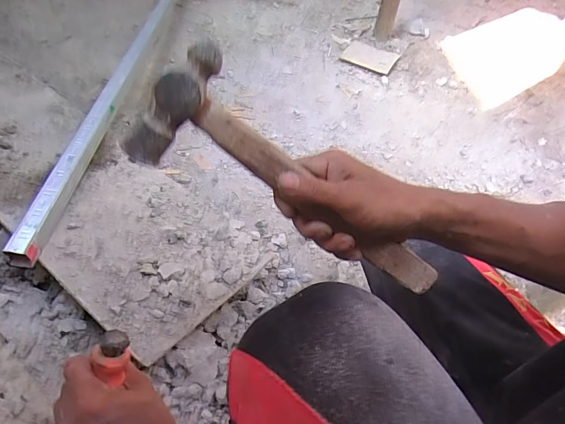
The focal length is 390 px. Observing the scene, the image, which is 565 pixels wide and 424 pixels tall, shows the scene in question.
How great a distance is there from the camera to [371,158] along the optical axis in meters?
1.01

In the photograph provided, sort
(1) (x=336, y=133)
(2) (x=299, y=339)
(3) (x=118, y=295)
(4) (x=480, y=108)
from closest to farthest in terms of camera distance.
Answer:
(2) (x=299, y=339), (3) (x=118, y=295), (1) (x=336, y=133), (4) (x=480, y=108)

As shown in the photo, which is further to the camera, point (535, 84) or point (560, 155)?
point (535, 84)

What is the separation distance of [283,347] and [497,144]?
1.09 meters

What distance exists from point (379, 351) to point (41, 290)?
647mm

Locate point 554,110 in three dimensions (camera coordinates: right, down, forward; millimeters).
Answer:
(842, -316, 1197)

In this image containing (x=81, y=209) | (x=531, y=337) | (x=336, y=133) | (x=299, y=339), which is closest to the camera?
(x=299, y=339)

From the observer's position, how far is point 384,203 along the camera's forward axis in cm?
30.9

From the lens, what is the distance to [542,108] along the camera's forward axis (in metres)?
1.21

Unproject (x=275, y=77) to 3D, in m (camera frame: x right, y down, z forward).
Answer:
(-0.022, -0.413, 1.188)

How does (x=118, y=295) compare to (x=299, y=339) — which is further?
(x=118, y=295)

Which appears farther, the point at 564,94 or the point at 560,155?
the point at 564,94

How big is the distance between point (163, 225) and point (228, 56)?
2.351 ft

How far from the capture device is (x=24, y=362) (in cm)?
53.8

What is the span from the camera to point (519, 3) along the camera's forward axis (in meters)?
1.66

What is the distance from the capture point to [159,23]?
1204 millimetres

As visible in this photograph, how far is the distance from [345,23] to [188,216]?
3.428 ft

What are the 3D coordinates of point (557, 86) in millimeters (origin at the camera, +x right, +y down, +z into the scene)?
(902, -412, 1267)

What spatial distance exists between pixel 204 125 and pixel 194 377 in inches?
15.95

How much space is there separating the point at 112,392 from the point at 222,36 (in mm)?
1346

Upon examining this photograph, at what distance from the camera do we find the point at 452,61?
1.34m

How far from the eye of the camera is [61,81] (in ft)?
3.80

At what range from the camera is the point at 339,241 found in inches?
13.07
